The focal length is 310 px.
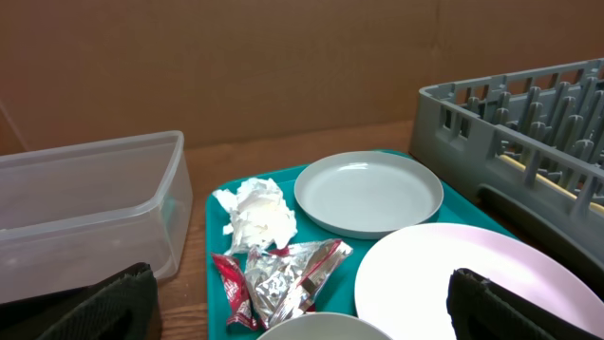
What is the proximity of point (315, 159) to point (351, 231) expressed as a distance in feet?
0.690

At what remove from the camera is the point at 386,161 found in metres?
0.465

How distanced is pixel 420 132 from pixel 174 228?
0.382 m

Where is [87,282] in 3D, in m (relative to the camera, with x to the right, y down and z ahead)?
(-0.207, 0.109, 0.295)

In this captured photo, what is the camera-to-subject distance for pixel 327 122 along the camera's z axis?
2.056 ft

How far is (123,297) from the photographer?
7.9 centimetres

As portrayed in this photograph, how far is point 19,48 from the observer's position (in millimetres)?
506

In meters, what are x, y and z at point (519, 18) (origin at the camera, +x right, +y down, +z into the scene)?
(0.412, -0.287, 0.576)

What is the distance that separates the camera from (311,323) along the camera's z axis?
21.6 cm

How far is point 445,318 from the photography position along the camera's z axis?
0.831 ft

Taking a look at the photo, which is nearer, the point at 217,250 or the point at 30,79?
the point at 217,250

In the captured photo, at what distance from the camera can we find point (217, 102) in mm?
582

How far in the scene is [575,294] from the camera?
247 mm

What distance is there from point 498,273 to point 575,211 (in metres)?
0.086

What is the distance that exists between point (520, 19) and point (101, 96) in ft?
2.600

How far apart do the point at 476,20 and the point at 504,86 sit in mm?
154

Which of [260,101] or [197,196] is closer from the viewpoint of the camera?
[197,196]

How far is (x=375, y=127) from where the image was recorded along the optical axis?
24.45 inches

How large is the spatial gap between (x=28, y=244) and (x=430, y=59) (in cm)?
64.5

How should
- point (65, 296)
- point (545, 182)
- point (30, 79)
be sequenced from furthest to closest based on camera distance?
point (30, 79)
point (545, 182)
point (65, 296)

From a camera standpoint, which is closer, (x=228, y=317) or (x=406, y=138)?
(x=228, y=317)

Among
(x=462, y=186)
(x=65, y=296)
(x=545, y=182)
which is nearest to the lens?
(x=65, y=296)

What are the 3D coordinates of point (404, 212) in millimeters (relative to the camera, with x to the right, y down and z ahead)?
(125, 52, 376)
